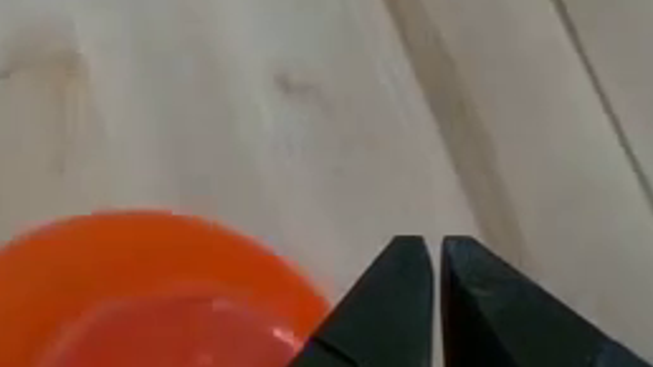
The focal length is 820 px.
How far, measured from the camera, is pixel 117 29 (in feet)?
0.805

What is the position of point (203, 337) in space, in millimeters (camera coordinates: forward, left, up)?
(218, 31, -40)

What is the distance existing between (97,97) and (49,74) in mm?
17

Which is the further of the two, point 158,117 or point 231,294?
point 158,117

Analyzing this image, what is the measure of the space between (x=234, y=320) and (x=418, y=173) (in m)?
0.062

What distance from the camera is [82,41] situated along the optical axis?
0.246 meters

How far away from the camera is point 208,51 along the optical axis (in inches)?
9.44

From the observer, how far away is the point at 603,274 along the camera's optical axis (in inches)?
8.37

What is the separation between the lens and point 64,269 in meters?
0.201

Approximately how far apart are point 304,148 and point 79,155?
65 mm

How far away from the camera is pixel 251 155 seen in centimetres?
23.2

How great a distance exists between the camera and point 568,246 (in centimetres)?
21.5

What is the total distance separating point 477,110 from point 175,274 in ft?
0.300

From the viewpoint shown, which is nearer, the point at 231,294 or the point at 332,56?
the point at 231,294

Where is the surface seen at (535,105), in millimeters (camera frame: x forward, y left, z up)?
(223, -58, 22)

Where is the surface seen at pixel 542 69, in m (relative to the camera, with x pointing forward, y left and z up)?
(0.225, -0.060, 0.032)

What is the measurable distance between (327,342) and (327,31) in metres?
0.171

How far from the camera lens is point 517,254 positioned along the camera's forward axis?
0.710 feet

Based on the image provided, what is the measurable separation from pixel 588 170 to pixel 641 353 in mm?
49

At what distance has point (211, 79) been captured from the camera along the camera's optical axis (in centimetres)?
23.8
